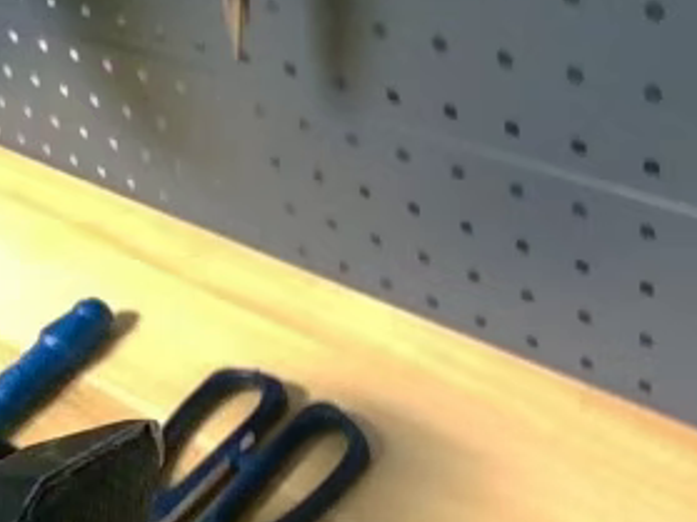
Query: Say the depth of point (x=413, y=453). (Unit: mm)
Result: Roughly 367 mm from the viewpoint.
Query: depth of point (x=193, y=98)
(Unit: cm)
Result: Estimated at 45.0 cm.
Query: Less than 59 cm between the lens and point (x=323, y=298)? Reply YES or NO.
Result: YES
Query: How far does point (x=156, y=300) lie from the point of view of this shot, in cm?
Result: Close to 47.1 cm.
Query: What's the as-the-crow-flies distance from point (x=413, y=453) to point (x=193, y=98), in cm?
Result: About 19.1 cm, straight-line.
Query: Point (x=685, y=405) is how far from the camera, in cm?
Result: That's 34.9 cm.
